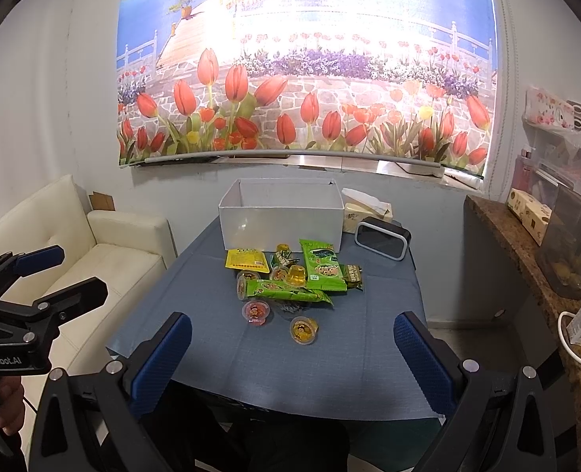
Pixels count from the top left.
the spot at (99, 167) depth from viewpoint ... 97 cm
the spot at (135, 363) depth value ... 6 cm
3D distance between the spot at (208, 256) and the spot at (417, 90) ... 78 cm
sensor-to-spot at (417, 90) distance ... 58 cm
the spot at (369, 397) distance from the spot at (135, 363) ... 34 cm
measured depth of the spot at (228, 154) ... 78 cm
